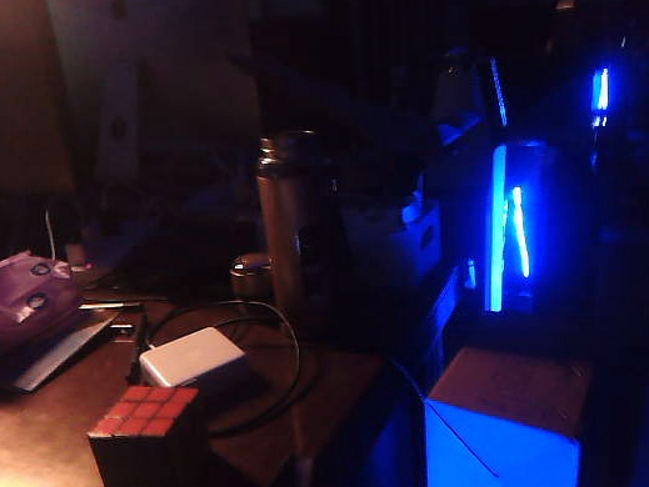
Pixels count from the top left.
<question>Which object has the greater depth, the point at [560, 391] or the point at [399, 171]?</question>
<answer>The point at [399, 171], I'd say.</answer>
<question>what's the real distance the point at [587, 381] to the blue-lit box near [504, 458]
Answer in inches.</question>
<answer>About 3.6 inches apart.</answer>
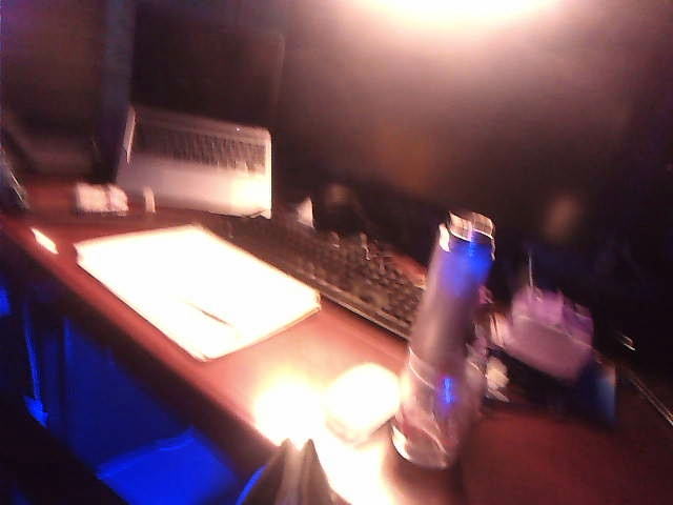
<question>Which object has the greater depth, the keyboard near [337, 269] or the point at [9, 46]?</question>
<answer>The point at [9, 46], I'd say.</answer>
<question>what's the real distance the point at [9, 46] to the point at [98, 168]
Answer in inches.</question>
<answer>About 12.7 inches apart.</answer>
